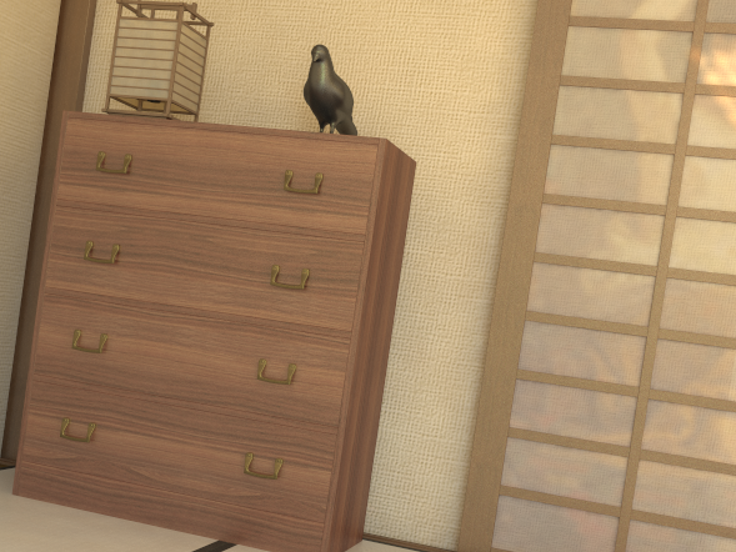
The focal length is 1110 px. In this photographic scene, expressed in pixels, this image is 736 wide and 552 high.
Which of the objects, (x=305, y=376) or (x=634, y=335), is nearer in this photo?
(x=305, y=376)

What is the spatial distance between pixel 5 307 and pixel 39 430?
2.31 feet

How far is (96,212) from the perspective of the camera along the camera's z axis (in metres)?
3.29

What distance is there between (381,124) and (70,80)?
116cm

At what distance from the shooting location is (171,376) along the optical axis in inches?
126

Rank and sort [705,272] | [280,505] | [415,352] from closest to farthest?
[280,505]
[705,272]
[415,352]

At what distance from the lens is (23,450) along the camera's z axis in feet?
10.8

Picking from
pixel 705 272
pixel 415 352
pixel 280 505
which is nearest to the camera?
pixel 280 505

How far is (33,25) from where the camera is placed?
3.80 m

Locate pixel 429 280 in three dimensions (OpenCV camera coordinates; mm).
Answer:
(196, 15, 3626)

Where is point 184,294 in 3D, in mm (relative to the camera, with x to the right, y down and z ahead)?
(-536, 52, 3205)

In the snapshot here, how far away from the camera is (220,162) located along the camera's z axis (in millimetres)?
3203

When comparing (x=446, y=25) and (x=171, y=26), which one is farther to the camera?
(x=446, y=25)

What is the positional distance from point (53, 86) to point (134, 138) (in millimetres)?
865

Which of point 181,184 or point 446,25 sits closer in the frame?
point 181,184

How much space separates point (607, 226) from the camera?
3.40m

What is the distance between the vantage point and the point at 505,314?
3.45 m

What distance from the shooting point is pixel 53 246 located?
3.32 m

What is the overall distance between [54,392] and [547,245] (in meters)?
1.57

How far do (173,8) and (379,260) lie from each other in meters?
1.07

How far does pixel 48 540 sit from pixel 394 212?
135cm

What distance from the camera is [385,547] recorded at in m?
3.38

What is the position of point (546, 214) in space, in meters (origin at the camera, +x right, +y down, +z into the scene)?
(0.54, -0.19, 3.45)
